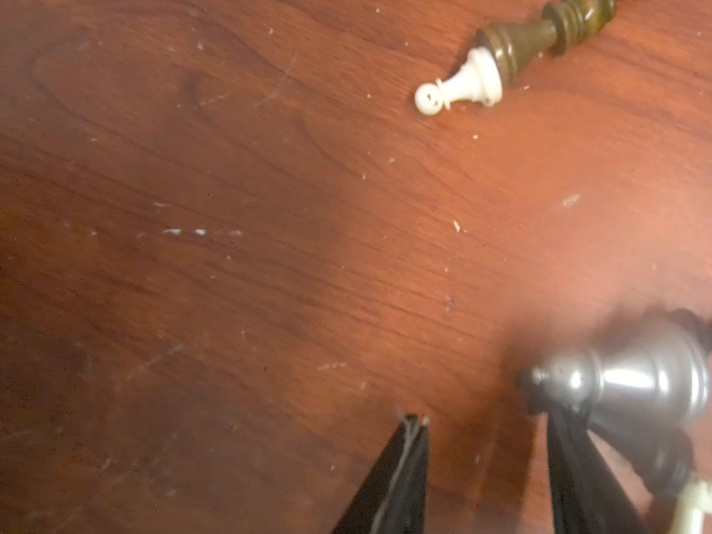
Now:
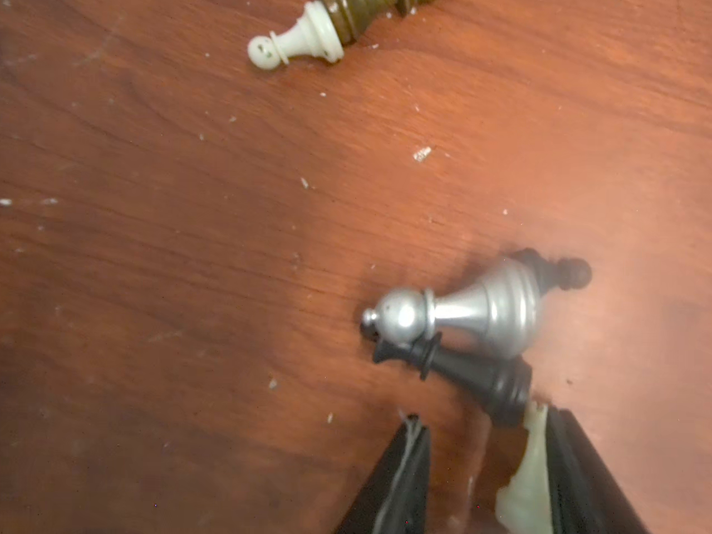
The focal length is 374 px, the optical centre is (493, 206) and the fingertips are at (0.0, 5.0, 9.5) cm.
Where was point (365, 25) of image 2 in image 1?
[522, 68]
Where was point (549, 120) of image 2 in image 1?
[705, 169]
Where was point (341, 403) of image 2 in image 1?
[487, 446]
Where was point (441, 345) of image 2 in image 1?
[600, 406]
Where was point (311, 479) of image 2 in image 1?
[461, 516]
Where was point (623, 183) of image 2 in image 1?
out of view
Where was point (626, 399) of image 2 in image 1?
out of view
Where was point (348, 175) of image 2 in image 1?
[497, 220]
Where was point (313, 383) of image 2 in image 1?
[462, 424]
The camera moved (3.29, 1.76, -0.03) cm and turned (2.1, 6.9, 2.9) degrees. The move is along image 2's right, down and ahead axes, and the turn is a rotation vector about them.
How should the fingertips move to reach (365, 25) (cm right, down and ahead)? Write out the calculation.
Same point in image 1: (522, 68)
Lens distortion: small
Corrected for the turn = (522, 68) rotated by (-2.1, -6.9, -2.9) degrees = (470, 83)
Disparity in x = 470 - 365 = 105 px
Pixels from centre = 470 - 493 = -23 px
Depth = (focal length * move right - pixels from centre * move ahead) / disparity = (374 * 3.29 - (-23) * (-0.03)) / 105 = (1230.46 - 0.69) / 105 = 1229.77 / 105 = 11.7 cm
Right of the camera ≈ -4.0 cm
Down from the camera ≈ -5.3 cm
From the fingertips = (right, down, depth) - fingertips = (-4.0, -5.3, 11.7) - (0.0, 5.0, 9.5) = (-4.0, -10.3, 2.2) cm
Would closing now pinch that exact spot? no
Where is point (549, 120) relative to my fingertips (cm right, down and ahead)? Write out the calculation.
Same point in image 1: (705, 169)
Lens distortion: small
Corrected for the turn = (705, 169) rotated by (-2.1, -6.9, -2.9) degrees = (647, 176)
Disparity in x = 647 - 549 = 98 px
Pixels from centre = 647 - 493 = 154 px
Depth = (focal length * move right - pixels from centre * move ahead) / disparity = (374 * 3.29 - 154 * (-0.03)) / 98 = (1230.46 - (-4.62)) / 98 = 1235.08 / 98 = 12.6 cm
Right of the camera ≈ 1.9 cm
Down from the camera ≈ -2.7 cm
From the fingertips = (right, down, depth) - fingertips = (1.9, -2.7, 12.6) - (0.0, 5.0, 9.5) = (1.9, -7.7, 3.1) cm
Would closing now pinch that exact spot? no
